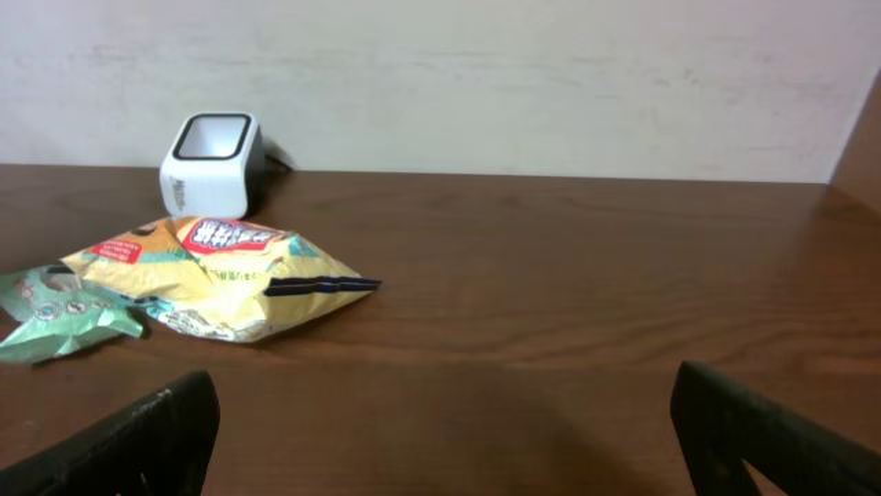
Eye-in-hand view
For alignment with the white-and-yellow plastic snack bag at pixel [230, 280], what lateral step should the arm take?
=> 15.2 centimetres to the left
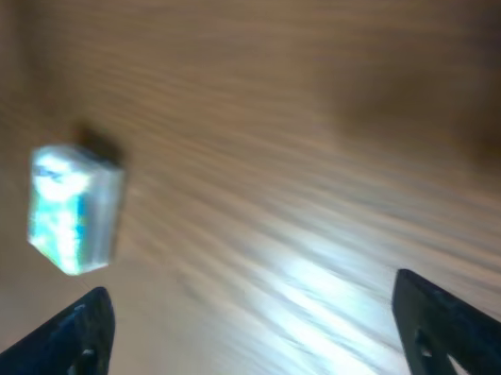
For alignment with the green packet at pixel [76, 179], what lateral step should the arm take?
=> 10.3 centimetres to the left
